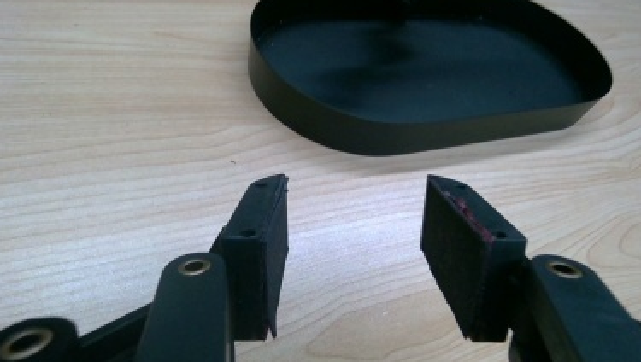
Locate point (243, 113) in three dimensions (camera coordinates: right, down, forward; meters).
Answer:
(-0.047, -0.041, 0.228)

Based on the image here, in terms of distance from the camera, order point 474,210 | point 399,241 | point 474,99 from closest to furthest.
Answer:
point 474,210, point 399,241, point 474,99

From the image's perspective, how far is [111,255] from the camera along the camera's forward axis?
16.2cm

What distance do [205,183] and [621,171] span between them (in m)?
0.29

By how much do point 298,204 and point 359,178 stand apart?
4.2 cm

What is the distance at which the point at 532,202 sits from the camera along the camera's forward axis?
23.4 cm

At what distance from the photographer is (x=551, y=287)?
0.202ft

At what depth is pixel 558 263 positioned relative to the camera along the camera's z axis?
0.07 metres

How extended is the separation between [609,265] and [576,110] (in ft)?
0.37

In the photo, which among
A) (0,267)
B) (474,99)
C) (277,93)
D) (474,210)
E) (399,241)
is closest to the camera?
(474,210)

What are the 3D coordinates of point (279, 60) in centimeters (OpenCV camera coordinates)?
(-2.9, -8.5, 26.2)

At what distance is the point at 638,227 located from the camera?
24.0 cm

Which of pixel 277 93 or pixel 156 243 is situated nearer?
pixel 156 243

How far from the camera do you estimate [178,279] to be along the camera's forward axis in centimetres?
6.5

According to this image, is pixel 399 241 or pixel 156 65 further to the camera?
pixel 156 65

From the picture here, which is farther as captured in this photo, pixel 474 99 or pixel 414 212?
pixel 474 99

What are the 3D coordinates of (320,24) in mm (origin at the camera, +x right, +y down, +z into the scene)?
(0, -126, 299)

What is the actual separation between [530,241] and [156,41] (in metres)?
0.27

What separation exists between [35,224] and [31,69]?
0.11 metres

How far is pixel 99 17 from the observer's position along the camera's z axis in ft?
0.83

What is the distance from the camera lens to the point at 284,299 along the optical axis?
0.17 m

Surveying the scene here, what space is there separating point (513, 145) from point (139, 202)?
0.800ft

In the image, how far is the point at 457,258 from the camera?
0.08 metres
